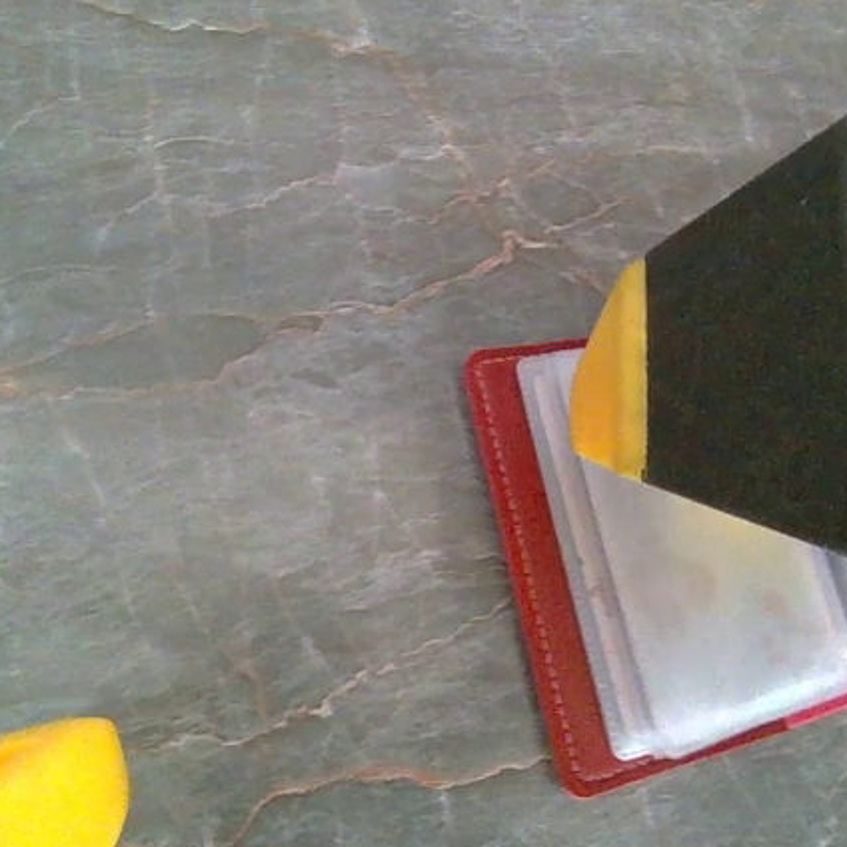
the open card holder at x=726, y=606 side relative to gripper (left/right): Right.
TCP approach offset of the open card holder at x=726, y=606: 8.4 cm.
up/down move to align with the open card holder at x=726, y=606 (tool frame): 4.4 cm down.
